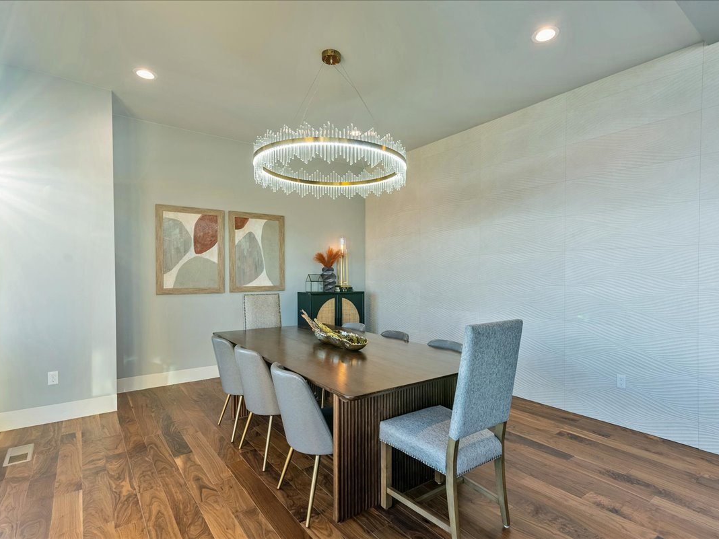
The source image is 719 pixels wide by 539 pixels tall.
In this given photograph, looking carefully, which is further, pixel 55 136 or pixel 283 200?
pixel 283 200

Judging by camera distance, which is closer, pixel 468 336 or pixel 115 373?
pixel 468 336

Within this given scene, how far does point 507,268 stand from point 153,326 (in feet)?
12.8

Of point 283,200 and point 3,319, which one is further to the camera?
point 283,200

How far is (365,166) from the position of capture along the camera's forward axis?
594 centimetres

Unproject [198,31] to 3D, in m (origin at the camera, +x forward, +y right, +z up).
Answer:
(2.54, -1.07, 1.60)

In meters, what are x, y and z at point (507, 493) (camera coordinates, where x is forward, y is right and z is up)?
(2.15, 0.86, -1.30)

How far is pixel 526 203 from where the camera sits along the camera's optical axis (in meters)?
3.75

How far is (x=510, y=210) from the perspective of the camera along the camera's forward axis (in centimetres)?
389

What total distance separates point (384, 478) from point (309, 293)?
321cm

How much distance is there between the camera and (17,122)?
10.1 feet

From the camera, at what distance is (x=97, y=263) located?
3.41 m

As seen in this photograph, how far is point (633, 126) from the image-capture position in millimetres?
3009

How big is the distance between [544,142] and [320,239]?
10.2 feet

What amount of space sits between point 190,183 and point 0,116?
165cm

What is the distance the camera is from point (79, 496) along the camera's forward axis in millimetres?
2150

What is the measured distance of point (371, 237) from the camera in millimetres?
5849

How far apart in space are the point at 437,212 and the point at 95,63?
143 inches

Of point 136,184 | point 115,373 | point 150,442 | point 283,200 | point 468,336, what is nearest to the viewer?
point 468,336

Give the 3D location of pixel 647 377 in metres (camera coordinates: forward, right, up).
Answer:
(2.91, 2.28, -0.85)

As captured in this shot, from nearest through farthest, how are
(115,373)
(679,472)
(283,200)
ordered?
(679,472) < (115,373) < (283,200)

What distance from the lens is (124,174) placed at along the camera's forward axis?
4.02 meters

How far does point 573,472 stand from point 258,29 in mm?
3527
